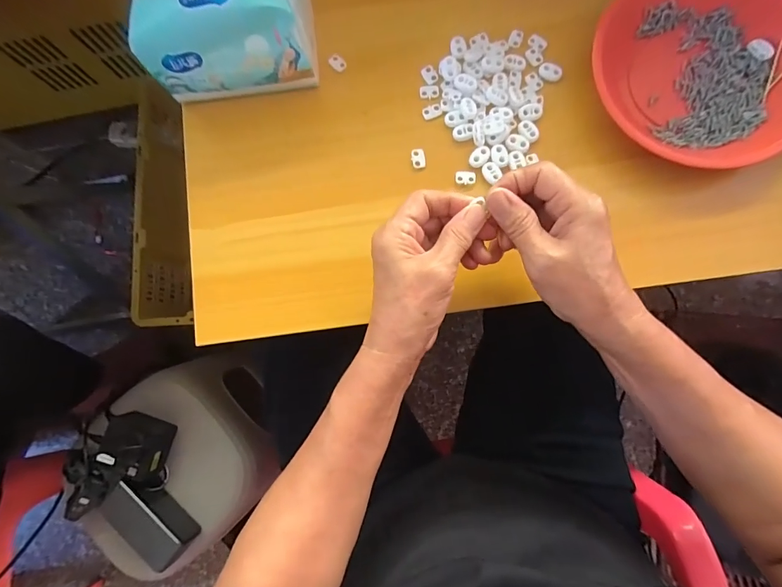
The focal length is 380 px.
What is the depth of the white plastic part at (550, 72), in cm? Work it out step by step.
Endpoints: (538, 72), (562, 72)
True size ≈ 2.4 cm
Apparent size = 562 − 538 = 24 px
Depth = focal length × true size ÷ apparent size = 380 × 2.4 ÷ 24 = 38.0 cm
